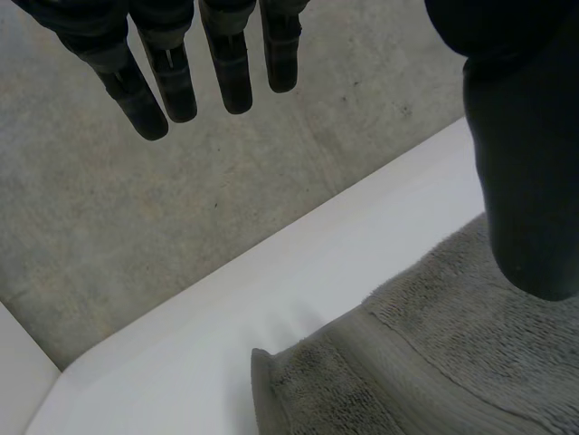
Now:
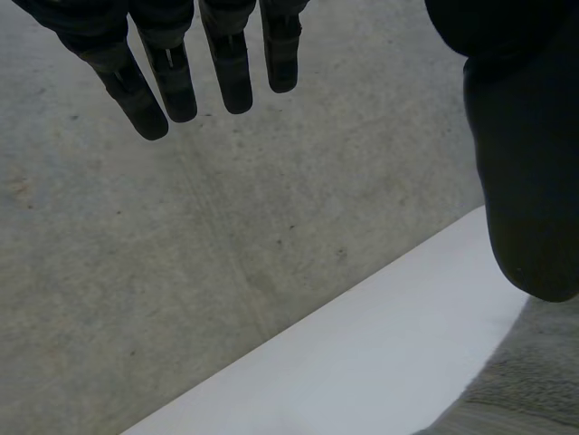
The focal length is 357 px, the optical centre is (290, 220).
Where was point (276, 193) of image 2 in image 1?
[339, 46]
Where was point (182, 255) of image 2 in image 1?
[251, 113]
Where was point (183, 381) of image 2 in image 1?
[262, 230]
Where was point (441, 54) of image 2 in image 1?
out of view
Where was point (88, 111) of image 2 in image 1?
out of view
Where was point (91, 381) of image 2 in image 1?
[185, 228]
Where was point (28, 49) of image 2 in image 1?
out of view
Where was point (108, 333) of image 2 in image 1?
[192, 187]
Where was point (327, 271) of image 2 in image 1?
[391, 129]
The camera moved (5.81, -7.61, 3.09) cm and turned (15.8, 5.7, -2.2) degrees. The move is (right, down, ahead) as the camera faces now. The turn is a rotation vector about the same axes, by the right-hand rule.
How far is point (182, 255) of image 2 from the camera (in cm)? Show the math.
Same point in image 1: (251, 113)
Lens distortion: small
Without the rotation = (251, 113) rotated by (-15.8, -5.7, 2.2) degrees = (219, 212)
Shift in y = 212 - 255 = -43 px
Pixels from centre = 212 - 220 = -8 px
Depth = (focal length * move down - pixels from centre * move ahead) / shift = (357 * (-7.61) - (-8) * 3.09) / (-43) = (-2716.77 - (-24.72)) / (-43) = -2692.05 / (-43) = 62.6 cm
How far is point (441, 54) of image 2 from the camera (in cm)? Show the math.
Same point in image 1: out of view, so can't triangulate
Depth ~ 92.6 cm
